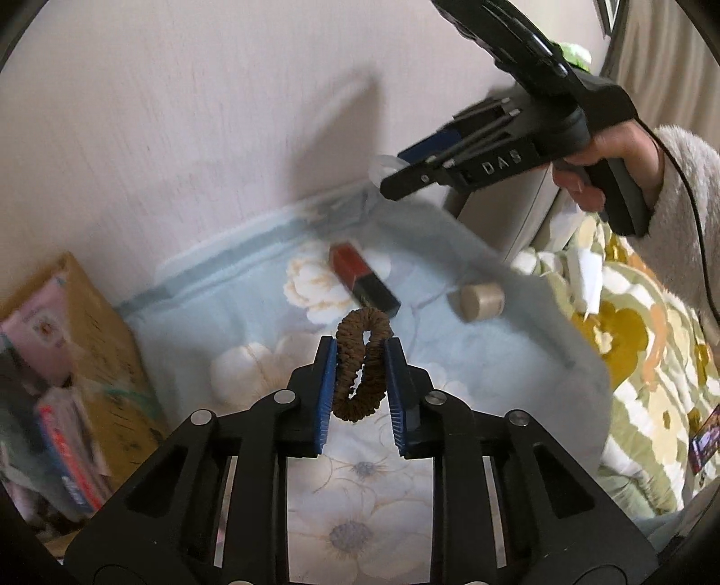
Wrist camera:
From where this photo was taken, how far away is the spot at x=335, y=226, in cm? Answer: 27.6
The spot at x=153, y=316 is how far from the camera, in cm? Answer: 18.5
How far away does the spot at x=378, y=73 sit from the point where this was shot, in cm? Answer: 17.7
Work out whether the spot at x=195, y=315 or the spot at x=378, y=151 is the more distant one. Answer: spot at x=378, y=151
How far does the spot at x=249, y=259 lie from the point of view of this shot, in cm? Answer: 23.5
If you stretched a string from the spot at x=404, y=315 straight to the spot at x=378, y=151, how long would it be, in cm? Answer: 16.0
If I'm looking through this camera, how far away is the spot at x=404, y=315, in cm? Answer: 24.0
